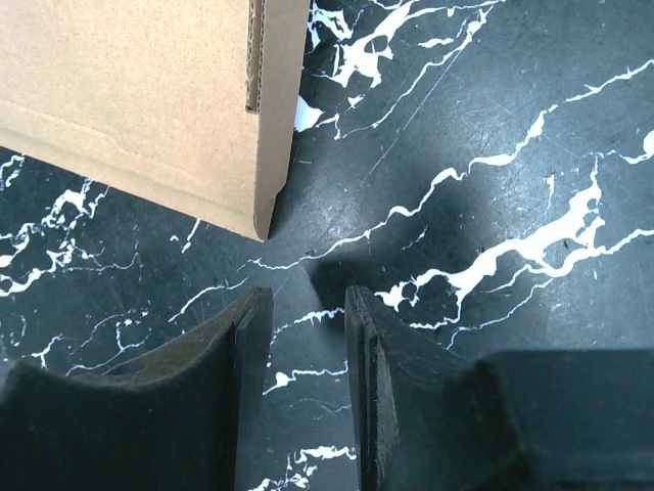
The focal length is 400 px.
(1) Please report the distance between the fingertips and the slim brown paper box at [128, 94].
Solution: About 9.6 centimetres.
